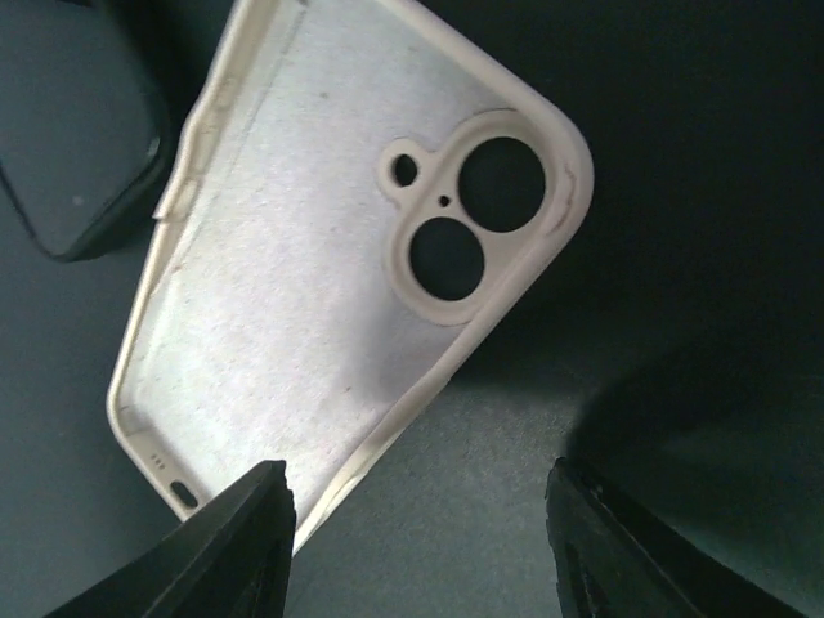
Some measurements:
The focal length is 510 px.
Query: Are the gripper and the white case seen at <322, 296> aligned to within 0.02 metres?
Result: No.
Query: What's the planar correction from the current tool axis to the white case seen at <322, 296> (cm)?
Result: 2.3 left, 2.3 up
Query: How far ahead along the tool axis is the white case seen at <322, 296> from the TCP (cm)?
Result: 3.6
